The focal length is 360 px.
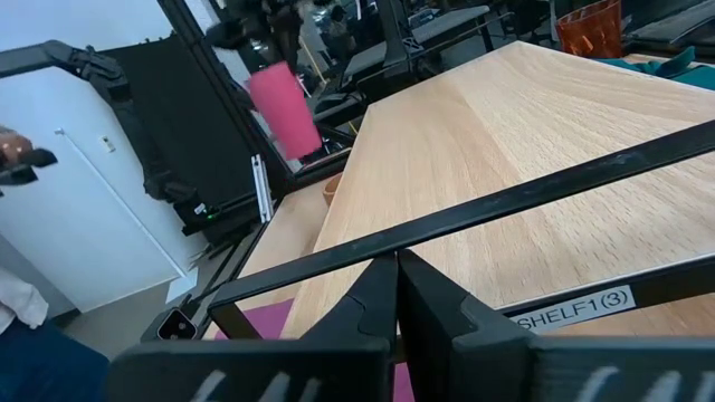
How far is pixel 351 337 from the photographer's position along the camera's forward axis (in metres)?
0.057

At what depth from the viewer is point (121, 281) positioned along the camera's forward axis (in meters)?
3.217

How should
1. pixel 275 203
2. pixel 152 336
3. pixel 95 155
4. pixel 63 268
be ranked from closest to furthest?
pixel 152 336, pixel 275 203, pixel 95 155, pixel 63 268

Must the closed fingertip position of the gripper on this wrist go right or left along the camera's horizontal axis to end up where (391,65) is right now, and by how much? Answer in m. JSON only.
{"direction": "right", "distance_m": 0.041}

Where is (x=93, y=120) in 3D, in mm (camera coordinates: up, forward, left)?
(587, 2588, 1964)

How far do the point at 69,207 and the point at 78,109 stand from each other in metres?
0.827

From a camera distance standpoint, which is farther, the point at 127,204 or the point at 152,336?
the point at 127,204

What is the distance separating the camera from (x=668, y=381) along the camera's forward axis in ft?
0.116

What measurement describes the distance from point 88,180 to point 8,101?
683 millimetres

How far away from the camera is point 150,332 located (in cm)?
40.8

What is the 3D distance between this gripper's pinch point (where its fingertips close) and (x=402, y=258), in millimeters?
14

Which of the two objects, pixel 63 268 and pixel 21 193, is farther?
pixel 63 268

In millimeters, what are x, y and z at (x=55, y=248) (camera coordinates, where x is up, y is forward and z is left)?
(-400, 3029, 2622)

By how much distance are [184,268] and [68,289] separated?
113.0 cm

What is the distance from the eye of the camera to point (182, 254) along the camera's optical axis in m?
3.171

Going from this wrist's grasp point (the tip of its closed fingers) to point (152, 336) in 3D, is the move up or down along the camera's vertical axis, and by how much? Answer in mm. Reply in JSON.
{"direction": "down", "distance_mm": 132}

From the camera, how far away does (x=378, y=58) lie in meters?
1.129

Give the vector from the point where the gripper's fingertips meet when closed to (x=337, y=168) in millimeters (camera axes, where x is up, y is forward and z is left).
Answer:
(91, 679, 69)

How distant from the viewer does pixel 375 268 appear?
8.8 centimetres

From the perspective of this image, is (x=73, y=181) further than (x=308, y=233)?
Yes

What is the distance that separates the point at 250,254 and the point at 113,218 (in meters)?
2.966

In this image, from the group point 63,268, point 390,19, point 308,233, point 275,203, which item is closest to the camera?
point 308,233

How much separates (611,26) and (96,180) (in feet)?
10.863

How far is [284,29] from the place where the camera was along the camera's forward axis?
1.633 feet

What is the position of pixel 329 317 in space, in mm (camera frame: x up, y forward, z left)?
(-21, 65, 6)

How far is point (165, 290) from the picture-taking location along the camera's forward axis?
296.3cm

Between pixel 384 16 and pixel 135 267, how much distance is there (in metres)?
3.347
